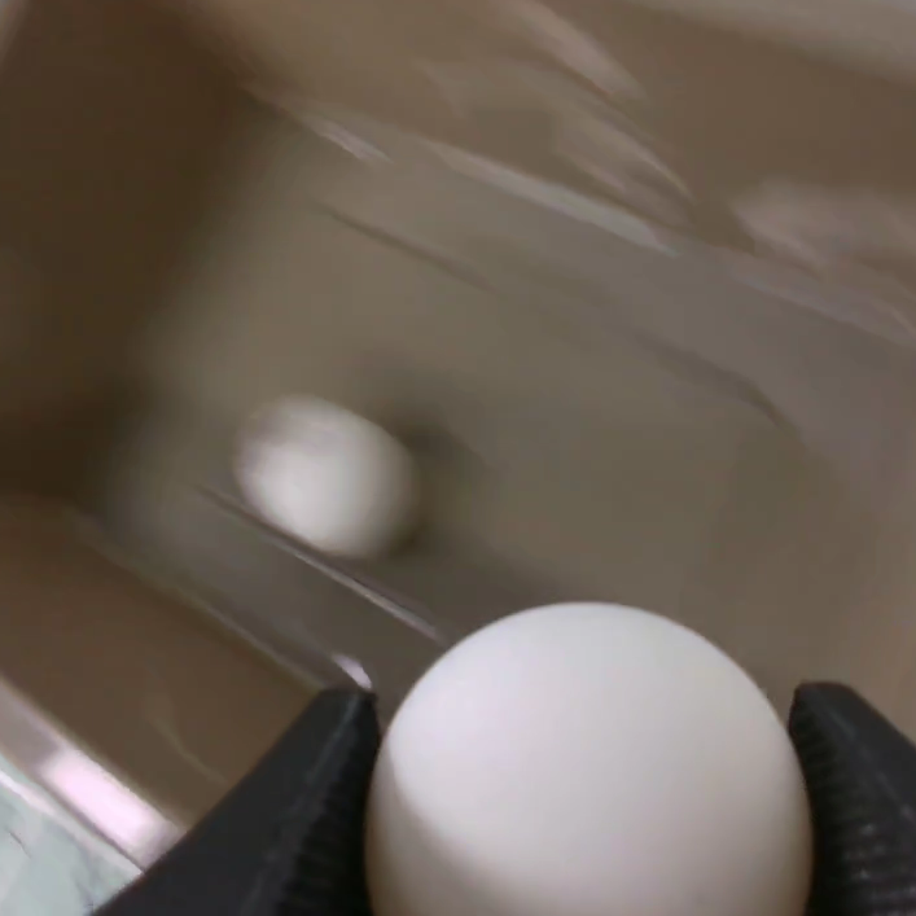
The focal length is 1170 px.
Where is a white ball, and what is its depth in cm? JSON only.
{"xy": [590, 788], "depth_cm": 9.3}
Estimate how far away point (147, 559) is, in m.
0.391
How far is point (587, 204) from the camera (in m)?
0.359
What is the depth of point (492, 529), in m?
0.350
